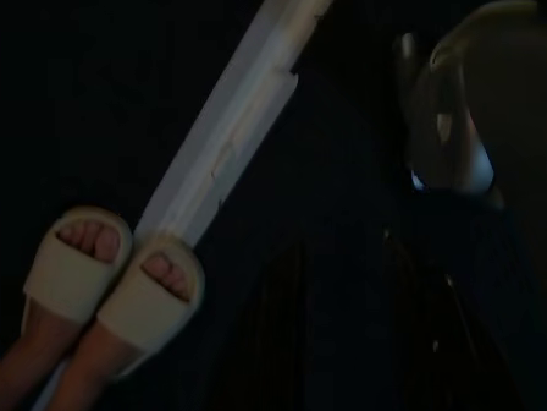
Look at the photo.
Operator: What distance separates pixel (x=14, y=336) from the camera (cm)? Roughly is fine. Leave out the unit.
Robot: 74
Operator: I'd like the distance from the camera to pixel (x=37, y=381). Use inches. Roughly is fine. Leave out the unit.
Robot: 26
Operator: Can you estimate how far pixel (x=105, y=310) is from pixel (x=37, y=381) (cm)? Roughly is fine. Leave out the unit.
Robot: 11
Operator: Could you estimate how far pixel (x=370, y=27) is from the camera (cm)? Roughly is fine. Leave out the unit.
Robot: 55
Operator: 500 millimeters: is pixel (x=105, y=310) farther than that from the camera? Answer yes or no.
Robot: yes
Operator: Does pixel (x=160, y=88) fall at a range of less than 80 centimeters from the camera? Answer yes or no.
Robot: yes
